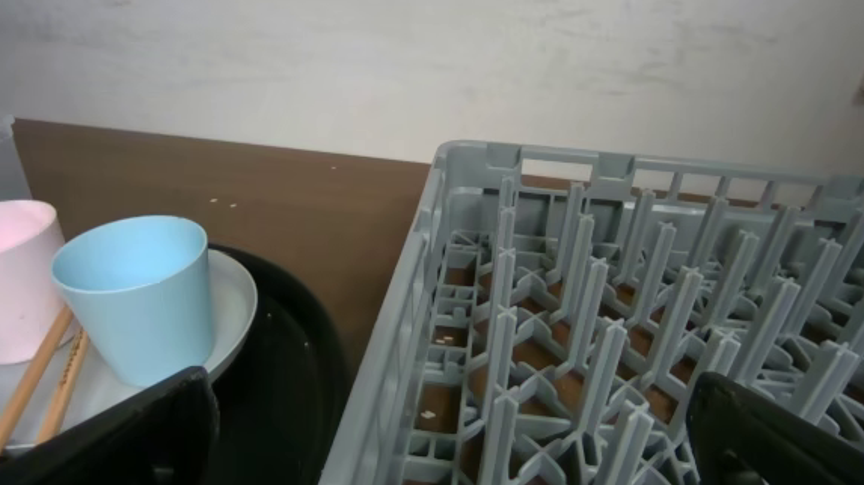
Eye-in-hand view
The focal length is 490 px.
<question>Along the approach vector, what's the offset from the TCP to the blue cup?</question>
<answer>Approximately 19 centimeters</answer>
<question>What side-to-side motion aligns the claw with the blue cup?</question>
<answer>Left by 20 centimeters</answer>
